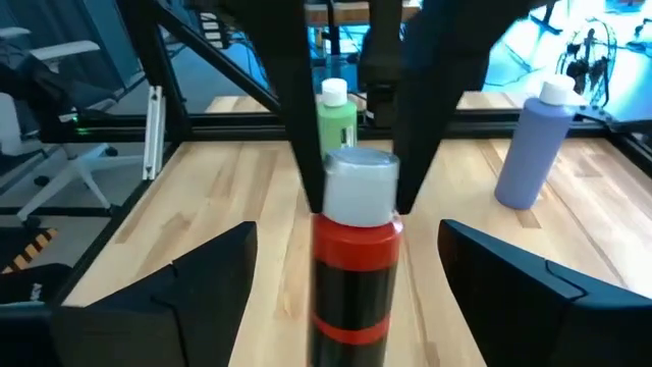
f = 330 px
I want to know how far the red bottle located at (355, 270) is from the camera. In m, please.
It's about 0.109 m away.

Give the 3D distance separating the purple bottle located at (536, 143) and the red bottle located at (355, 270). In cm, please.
Looks like 35.4 cm.

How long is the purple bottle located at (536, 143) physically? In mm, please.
Approximately 164 mm.

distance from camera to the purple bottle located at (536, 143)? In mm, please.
I'd say 370 mm.

